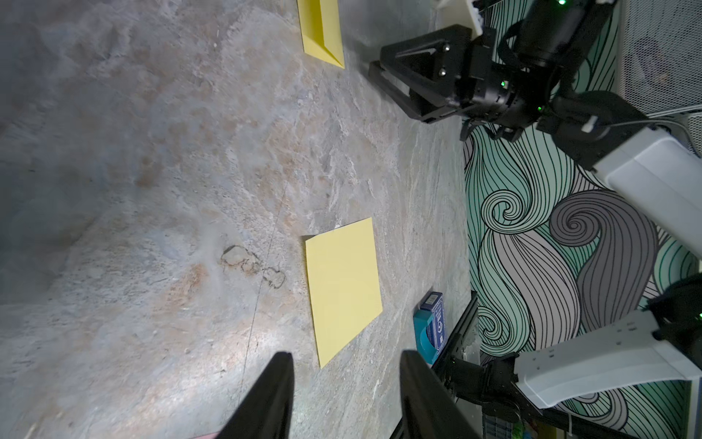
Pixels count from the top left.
> Along the viewing direction, how far away is the surface at 554,97? A rough figure will do.
Approximately 27 cm
> Compute the norm of the vector from the flat yellow square paper seen at 342,289 to the surface at 178,90. A rough figure will do.
Approximately 21 cm
> Say how far the surface at 322,126 is from the surface at 333,191. A rough figure will do.
Approximately 6 cm
> The flat yellow square paper seen at 342,289 — depth? A rough figure will do.
Approximately 26 cm
